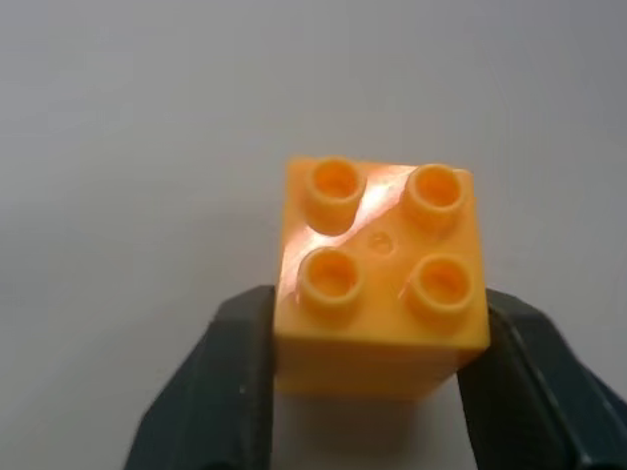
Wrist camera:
- Along the viewing direction, how far away is the spot at (374,416), in metres?
- 0.093m
- Can you tell how far the spot at (393,353) is from the camera, in metres?
- 0.081m
- Not the pixel distance, the real one: how far is the spot at (393,353) from the spot at (324,232), in metres?
- 0.022m
- What depth would a depth sensor at the camera report for the spot at (353,354), in metres?
- 0.083m
- Say how far the spot at (354,257) is from the spot at (414,362). Measure in metres.
- 0.021m
- For this image, determine the depth of the spot at (414,362). Measure in metres.
- 0.084m
